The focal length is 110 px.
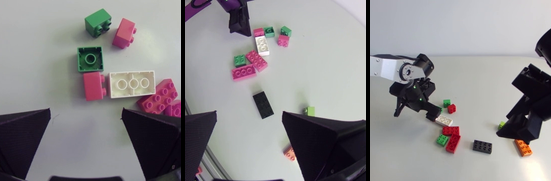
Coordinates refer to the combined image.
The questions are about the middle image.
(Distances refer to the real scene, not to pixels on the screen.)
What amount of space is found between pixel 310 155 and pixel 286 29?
34.8 cm

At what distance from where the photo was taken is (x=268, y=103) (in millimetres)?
280

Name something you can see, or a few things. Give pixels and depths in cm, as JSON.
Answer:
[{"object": "lime brick", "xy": [309, 110], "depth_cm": 26.5}, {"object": "black brick", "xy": [263, 104], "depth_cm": 27.8}]

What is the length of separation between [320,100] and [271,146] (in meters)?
0.18

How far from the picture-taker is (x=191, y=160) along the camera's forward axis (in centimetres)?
5.4

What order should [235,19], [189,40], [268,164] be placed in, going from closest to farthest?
[235,19], [268,164], [189,40]

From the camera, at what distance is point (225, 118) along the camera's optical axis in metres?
0.28

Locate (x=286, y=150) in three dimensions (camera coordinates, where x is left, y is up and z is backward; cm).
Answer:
(-3.4, -15.3, -26.8)

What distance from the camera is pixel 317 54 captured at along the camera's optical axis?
1.123 feet

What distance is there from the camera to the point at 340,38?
37.1 centimetres

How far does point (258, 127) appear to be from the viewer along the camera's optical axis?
27.9 centimetres

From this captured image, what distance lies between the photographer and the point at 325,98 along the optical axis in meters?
0.31

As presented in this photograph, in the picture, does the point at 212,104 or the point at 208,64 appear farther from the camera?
the point at 208,64

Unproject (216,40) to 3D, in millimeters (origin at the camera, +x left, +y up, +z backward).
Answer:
(209, 186, -348)

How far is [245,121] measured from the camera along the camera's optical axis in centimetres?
28.2

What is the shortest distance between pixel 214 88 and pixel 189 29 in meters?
0.36

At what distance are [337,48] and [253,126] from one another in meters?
0.38

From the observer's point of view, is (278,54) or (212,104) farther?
(278,54)
